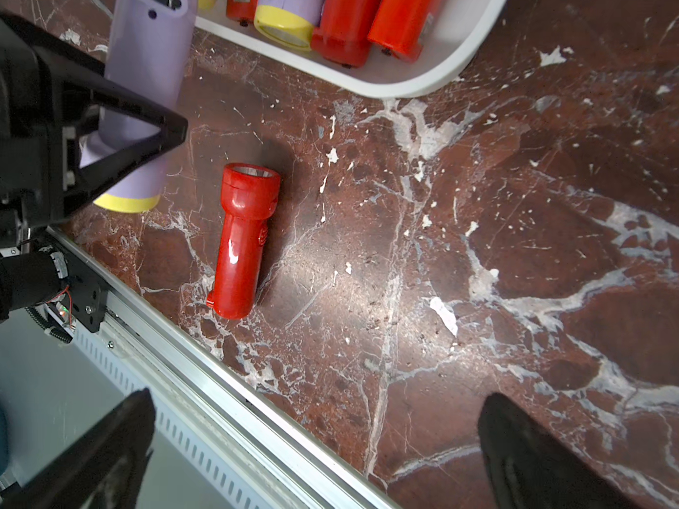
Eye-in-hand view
Operator: What left/right and up/down correction puts the lilac flashlight @ (286, 19) dead ahead of the jaws (inches)? Positive means left and up.
Robot: [0.7, 3.9]
Operator: Find the depth of the red flashlight @ (251, 184). (in inches)
Robot: 9.6
Operator: how far ahead along the gripper direction is the lilac flashlight @ (286, 19)
(in inches)
Robot: 6.9
Operator: How far left or right should I steer the arm to line up with the red flashlight @ (251, 184) (inches)? Count left as positive.
Robot: 1.9
